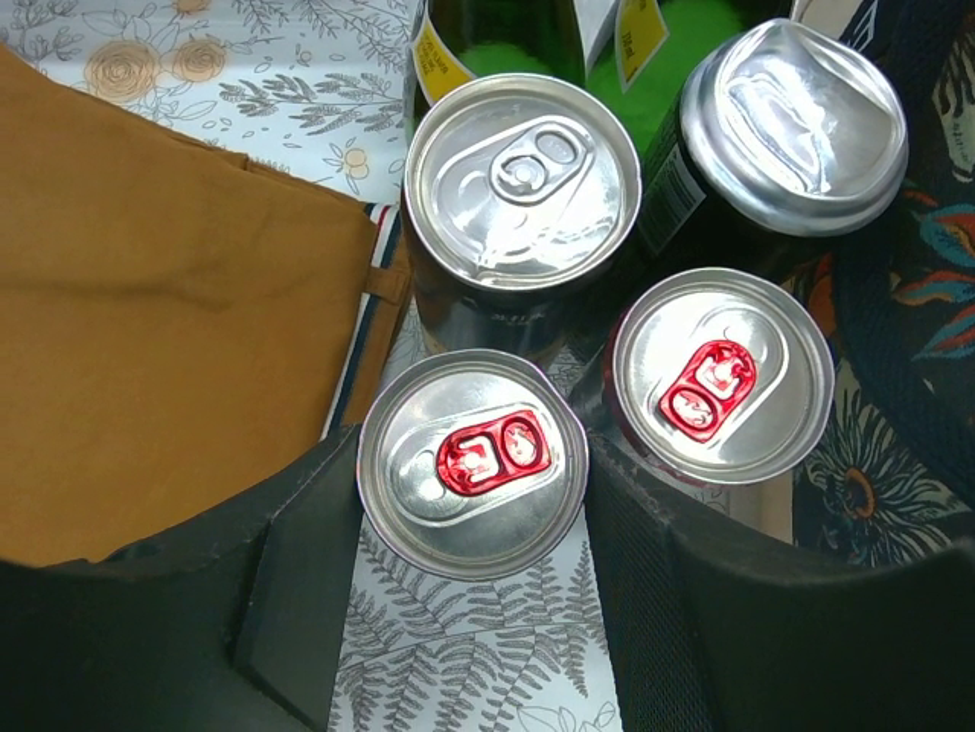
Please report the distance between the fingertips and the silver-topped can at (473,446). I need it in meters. Looks like 0.026 m.
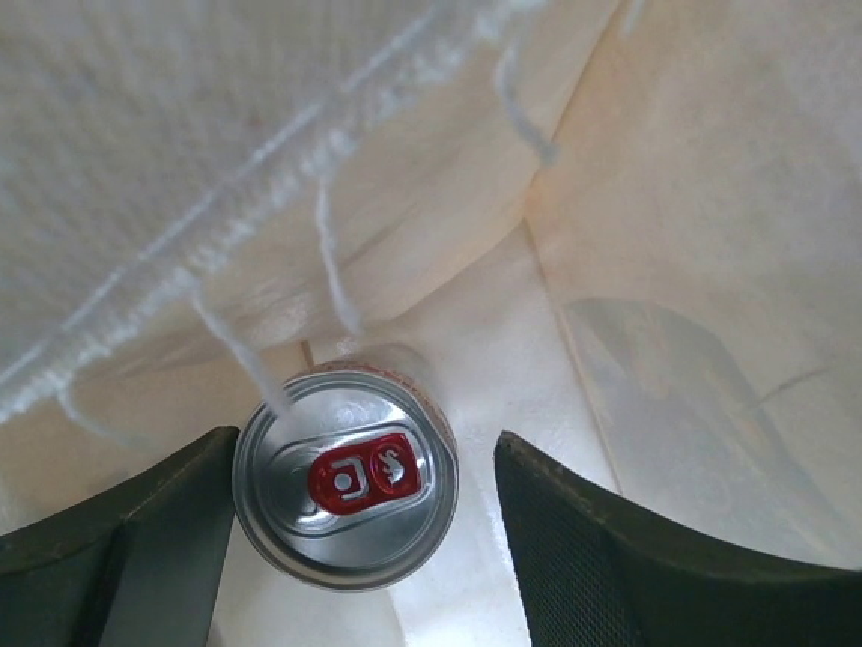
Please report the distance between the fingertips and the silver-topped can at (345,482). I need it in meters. Looks like 0.016 m.
